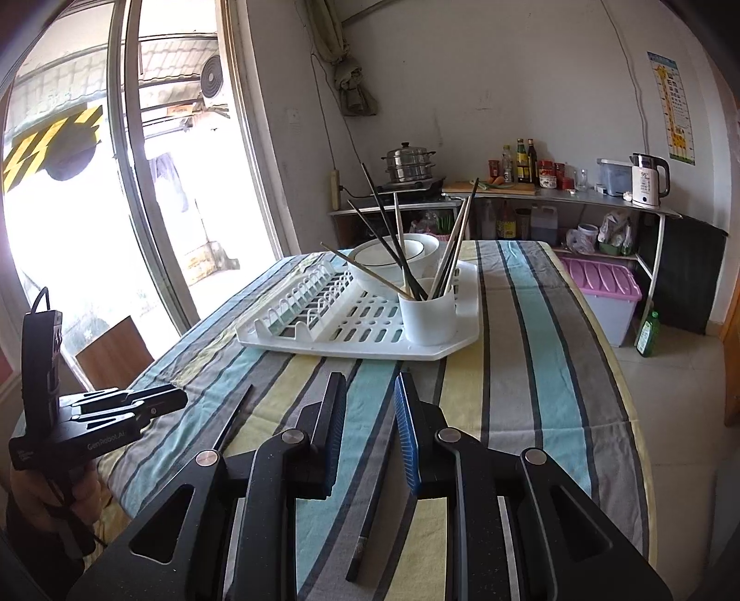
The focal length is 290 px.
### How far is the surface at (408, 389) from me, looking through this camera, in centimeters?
10.8 cm.

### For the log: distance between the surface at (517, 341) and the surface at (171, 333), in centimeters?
126.3 cm.

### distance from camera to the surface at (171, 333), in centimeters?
102.9 cm.

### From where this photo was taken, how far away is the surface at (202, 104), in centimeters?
207.2 cm.

